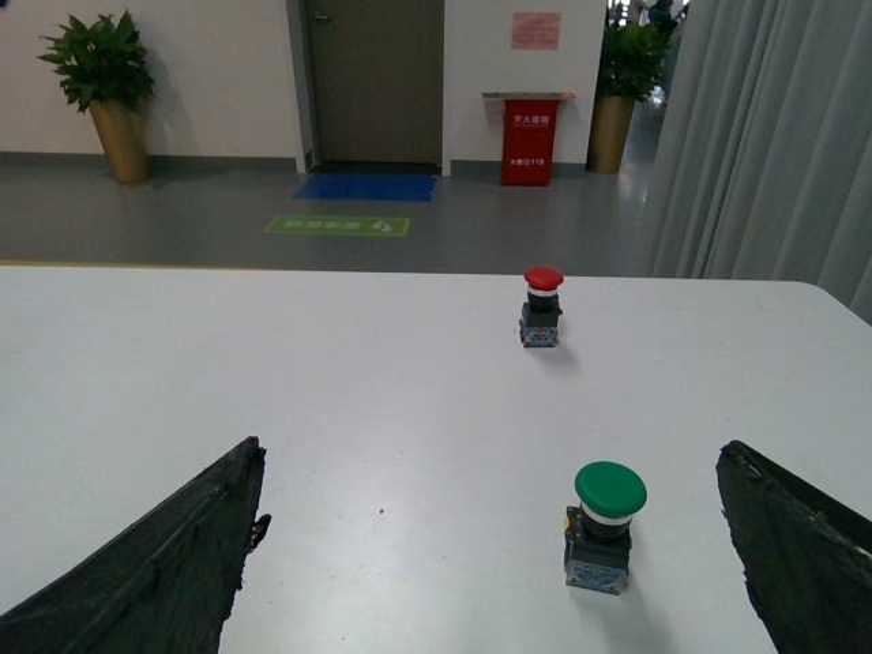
Input: What is the remaining forward travel for the fingers to reach the upright green-capped switch located at column 602, row 523?
(A) 32.7 cm (B) 19.7 cm (C) 11.9 cm
Output: C
Input: remaining gripper advance to the upright red-capped switch located at column 541, row 307?
(A) 39.3 cm (B) 71.9 cm (C) 131.7 cm
Output: A
Input: From the wrist cam's point of view, where is the upright green-capped switch located at column 602, row 523 relative to the gripper's aim, horizontally and vertically?
(A) 7.8 cm left, then 15.8 cm down (B) 7.8 cm right, then 15.8 cm down (C) 7.8 cm right, then 15.8 cm up (D) 7.8 cm left, then 15.8 cm up
Output: B
